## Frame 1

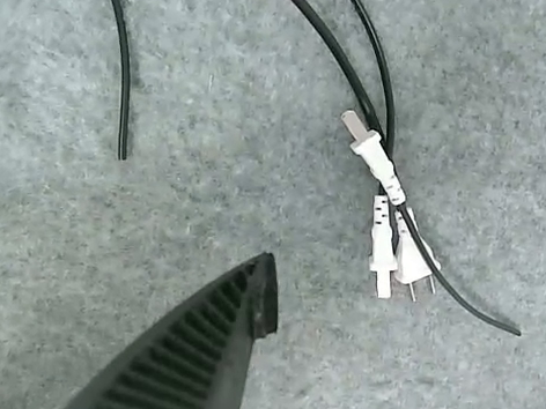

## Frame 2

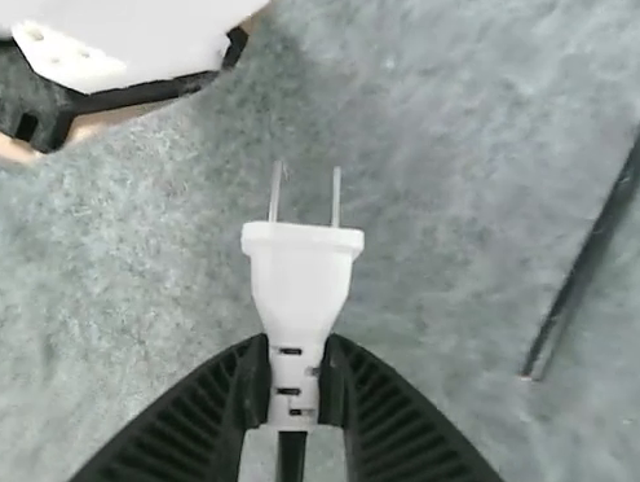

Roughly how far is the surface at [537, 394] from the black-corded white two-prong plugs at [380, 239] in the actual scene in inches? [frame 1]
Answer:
Approx. 6.4 inches.
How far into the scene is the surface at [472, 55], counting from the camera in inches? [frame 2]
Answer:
Approx. 6.1 inches.
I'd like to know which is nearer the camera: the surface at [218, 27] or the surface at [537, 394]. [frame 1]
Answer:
The surface at [218, 27].
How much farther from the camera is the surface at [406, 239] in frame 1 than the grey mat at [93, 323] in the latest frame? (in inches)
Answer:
3.4 inches.
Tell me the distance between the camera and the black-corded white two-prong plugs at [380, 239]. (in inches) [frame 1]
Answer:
Approx. 10.5 inches.
